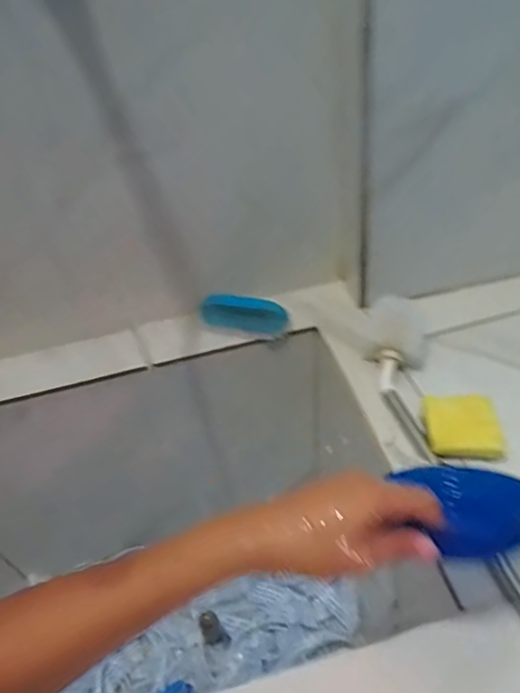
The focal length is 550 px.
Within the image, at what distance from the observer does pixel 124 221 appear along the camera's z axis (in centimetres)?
72.4

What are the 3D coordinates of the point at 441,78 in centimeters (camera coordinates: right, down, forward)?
(19.2, -28.3, 59.2)

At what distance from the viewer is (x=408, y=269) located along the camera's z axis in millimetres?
742

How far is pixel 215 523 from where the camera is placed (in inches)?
13.55

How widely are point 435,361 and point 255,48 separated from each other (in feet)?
1.469

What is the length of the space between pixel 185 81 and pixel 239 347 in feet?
1.073

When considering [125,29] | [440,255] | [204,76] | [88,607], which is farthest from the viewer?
[440,255]

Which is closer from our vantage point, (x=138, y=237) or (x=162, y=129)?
(x=162, y=129)

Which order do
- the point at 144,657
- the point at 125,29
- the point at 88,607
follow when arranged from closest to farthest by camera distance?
the point at 88,607, the point at 125,29, the point at 144,657

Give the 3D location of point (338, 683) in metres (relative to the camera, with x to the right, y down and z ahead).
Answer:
(0.063, 0.267, 0.429)

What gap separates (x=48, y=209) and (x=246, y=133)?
0.307 m

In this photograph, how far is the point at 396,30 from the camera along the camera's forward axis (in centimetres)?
54.5

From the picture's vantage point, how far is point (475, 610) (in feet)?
1.511

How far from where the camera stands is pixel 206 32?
0.630 meters

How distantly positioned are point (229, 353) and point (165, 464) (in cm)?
21.2

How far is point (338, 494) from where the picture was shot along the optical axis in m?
0.346

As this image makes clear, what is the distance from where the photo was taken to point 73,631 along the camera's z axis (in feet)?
1.057

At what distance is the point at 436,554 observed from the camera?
0.351 meters

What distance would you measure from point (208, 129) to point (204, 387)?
34.1 cm

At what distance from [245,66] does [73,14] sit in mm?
240

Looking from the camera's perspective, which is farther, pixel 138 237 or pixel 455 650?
pixel 138 237

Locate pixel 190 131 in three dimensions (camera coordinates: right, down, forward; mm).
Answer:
(-87, -270, 711)

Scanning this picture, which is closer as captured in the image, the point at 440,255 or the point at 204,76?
the point at 204,76
